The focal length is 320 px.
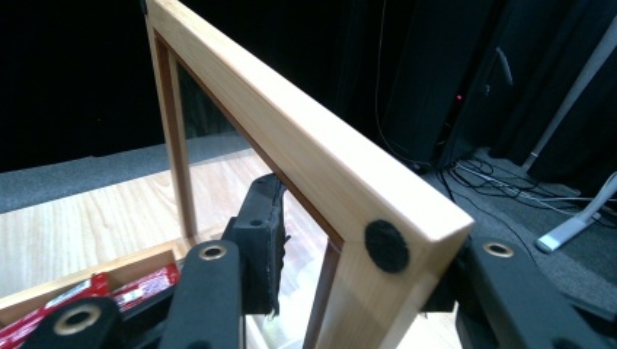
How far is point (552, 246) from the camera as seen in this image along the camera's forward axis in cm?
134.9

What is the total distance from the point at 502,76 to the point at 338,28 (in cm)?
73.5

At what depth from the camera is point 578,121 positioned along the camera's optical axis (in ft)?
5.198

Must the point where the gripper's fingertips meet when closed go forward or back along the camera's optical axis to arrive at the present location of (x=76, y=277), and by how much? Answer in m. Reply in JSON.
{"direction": "forward", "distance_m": 0.167}

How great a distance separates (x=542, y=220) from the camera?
5.023ft

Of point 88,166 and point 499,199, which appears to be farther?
point 499,199

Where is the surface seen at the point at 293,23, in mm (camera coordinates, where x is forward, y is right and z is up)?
(1314, -61, 627)

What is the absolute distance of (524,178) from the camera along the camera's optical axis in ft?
5.907

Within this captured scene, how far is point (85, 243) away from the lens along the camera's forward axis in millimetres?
394

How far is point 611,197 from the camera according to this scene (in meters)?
1.527

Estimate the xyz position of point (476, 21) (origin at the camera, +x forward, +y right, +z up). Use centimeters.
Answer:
(122.2, 65.6, 59.7)

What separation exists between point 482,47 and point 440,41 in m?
0.167

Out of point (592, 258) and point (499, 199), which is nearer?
point (592, 258)

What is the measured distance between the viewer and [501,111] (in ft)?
5.763

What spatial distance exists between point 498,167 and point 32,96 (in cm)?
219.8

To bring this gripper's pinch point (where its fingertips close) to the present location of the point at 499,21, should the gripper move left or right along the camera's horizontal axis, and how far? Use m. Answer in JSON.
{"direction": "right", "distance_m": 0.728}

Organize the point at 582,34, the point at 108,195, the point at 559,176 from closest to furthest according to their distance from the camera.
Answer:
the point at 108,195, the point at 582,34, the point at 559,176

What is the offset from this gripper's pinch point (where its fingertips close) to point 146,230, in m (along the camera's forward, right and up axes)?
(0.310, -0.225, -0.069)

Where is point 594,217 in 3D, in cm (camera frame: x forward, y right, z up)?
(153.4, 139.9, -21.0)

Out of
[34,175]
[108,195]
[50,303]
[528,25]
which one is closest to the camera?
[50,303]

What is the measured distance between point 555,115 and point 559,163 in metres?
0.263

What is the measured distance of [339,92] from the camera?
5.025ft

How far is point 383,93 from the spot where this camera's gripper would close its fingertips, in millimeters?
1548

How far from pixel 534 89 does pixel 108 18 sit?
2.002 m

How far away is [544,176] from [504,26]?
0.984 metres

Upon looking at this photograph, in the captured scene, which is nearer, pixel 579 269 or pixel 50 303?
pixel 50 303

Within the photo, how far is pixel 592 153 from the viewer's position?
5.265 feet
